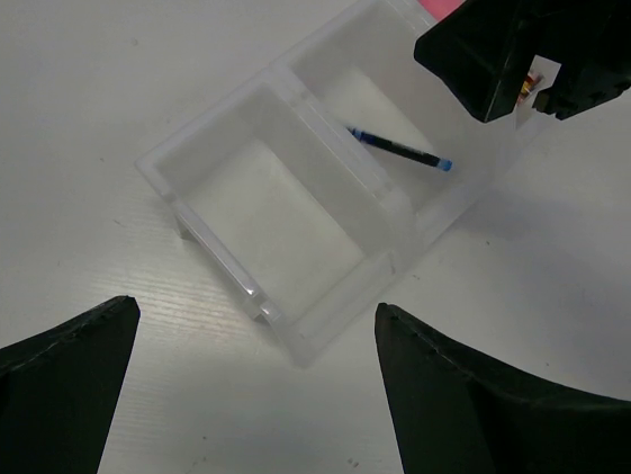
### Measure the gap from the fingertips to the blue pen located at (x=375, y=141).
Approximately 291 mm.

